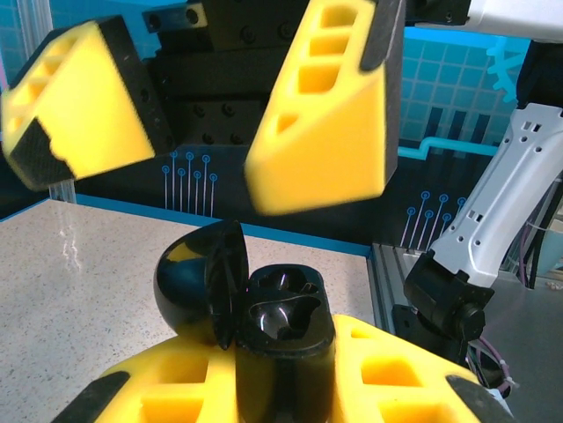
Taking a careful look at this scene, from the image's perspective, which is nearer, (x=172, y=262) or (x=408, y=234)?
(x=172, y=262)

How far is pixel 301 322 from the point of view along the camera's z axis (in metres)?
0.07

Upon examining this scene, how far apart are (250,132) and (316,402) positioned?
123 mm

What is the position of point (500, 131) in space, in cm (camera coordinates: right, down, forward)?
(40.6, -14.6, 62.7)

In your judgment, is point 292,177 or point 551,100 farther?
point 551,100

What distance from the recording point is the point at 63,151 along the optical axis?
11.7 cm

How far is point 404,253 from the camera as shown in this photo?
0.72 metres

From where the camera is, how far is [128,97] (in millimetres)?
143

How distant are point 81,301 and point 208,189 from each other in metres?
0.35

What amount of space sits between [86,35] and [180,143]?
6.4 centimetres

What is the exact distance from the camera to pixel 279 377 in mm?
60

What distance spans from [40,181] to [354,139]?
0.329 feet

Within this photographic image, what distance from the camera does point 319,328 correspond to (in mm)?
66

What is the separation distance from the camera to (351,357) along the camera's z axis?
0.07 metres

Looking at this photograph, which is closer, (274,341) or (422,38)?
(274,341)

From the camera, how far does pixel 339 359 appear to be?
6.6cm

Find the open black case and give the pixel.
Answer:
[282, 338]

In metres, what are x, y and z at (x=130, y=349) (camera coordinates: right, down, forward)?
(-0.186, 0.170, 0.419)
